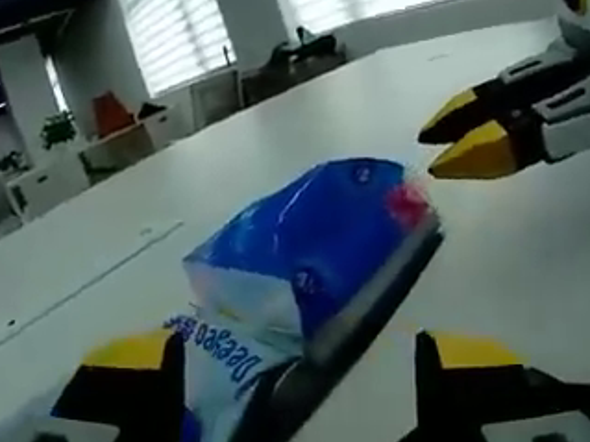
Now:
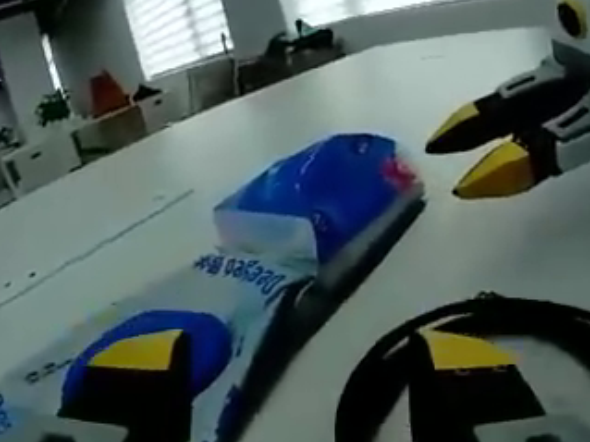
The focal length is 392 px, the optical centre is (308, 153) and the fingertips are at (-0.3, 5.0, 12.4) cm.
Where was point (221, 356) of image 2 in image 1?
out of view
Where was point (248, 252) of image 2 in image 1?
[225, 316]
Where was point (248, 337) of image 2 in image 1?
[217, 432]
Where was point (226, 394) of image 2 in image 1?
out of view
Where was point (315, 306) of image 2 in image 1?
[304, 386]
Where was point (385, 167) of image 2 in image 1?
[391, 198]
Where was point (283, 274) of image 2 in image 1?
[259, 356]
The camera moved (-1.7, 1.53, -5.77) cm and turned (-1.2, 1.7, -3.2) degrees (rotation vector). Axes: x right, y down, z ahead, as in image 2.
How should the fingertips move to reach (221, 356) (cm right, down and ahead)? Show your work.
Match in image 1: out of view, so can't triangulate
Estimated depth ≈ 18.0 cm
Right of the camera ≈ -4.5 cm
Down from the camera ≈ 10.5 cm
Offset = (right, down, depth) − fingertips = (-4.5, 10.5, 18.0) − (-0.3, 5.0, 12.4) = (-4.2, 5.5, 5.6) cm
Would the fingertips close on that exact spot? no
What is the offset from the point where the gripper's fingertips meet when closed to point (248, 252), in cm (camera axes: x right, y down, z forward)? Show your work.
Match in image 1: (225, 316)
Lens distortion: too large to triangulate
Estimated depth ≈ 25.9 cm
Right of the camera ≈ -4.0 cm
Down from the camera ≈ 6.8 cm
Offset = (right, down, depth) − fingertips = (-4.0, 6.8, 25.9) − (-0.3, 5.0, 12.4) = (-3.7, 1.8, 13.5) cm
Would the fingertips close on that exact spot? no
